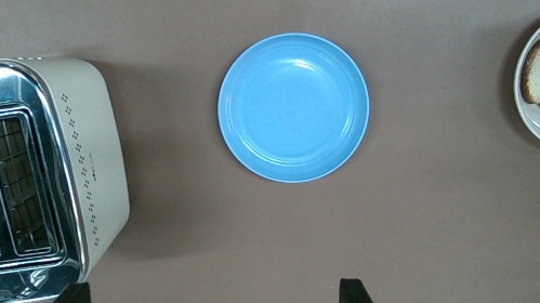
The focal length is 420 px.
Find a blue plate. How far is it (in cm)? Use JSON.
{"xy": [292, 105], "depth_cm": 56.7}
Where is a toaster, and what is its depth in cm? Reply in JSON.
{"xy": [36, 116], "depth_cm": 39.5}
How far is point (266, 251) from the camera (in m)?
0.61
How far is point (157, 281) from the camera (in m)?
0.62
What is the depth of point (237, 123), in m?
0.57
